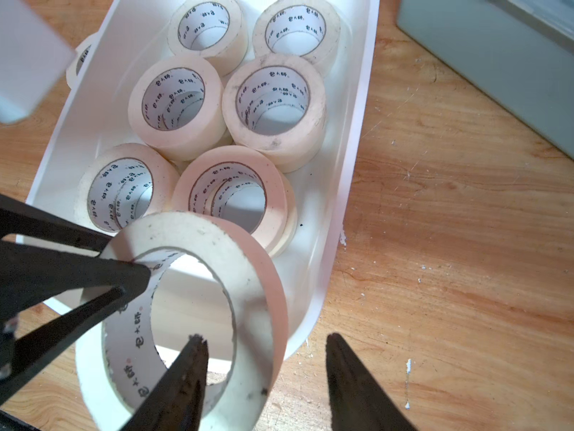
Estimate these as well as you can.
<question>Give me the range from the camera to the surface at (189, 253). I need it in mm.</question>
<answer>121</answer>
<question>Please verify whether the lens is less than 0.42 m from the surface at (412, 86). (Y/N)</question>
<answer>Y</answer>
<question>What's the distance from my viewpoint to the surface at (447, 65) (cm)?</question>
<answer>32.7</answer>
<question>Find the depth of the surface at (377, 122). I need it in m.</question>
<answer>0.326</answer>
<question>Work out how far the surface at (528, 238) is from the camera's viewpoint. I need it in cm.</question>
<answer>28.3</answer>
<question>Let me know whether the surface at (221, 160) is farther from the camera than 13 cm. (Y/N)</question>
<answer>Y</answer>
